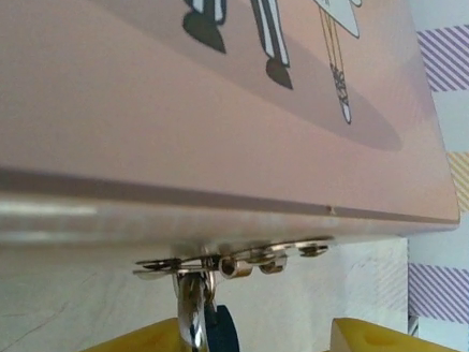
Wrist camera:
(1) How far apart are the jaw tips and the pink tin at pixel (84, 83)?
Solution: It's 2.7 inches.
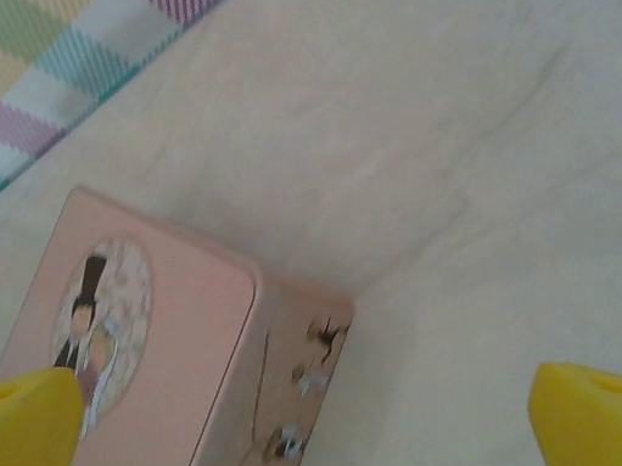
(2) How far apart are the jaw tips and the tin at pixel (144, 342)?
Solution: It's 7.8 inches.
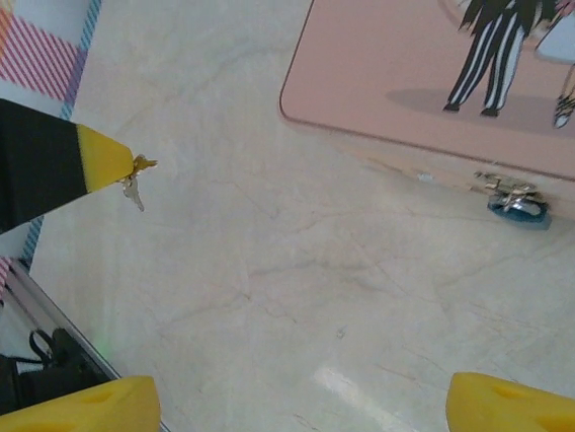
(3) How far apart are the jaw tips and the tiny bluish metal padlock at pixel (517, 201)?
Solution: It's 5.2 inches.
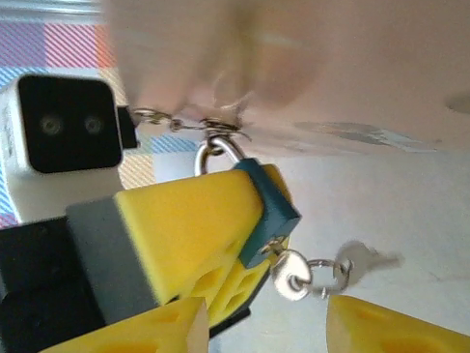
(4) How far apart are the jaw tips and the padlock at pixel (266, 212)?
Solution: It's 1.1 inches.
